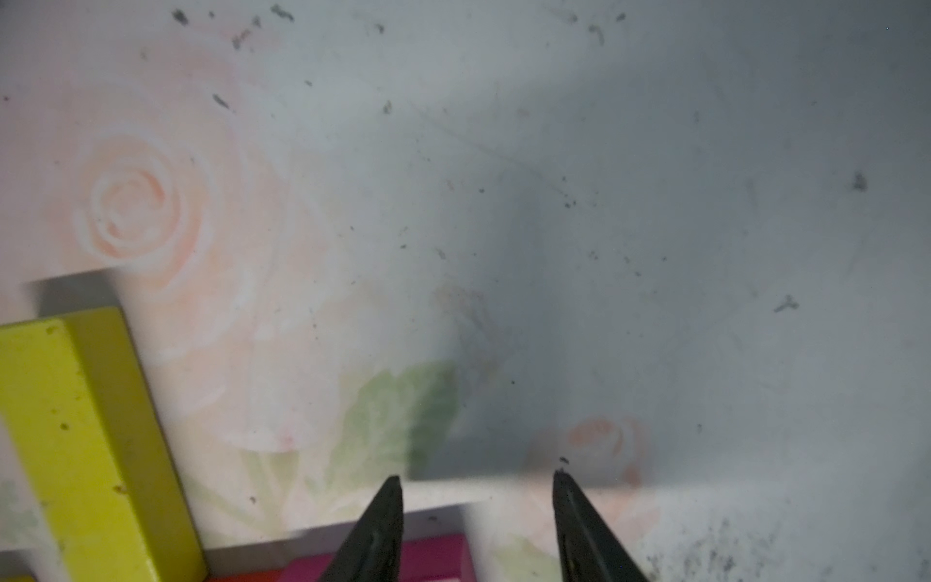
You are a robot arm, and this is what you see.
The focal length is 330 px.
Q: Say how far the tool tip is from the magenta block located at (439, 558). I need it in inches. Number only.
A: 1.0
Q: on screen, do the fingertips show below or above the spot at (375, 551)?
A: above
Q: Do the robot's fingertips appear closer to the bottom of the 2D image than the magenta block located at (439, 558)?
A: no
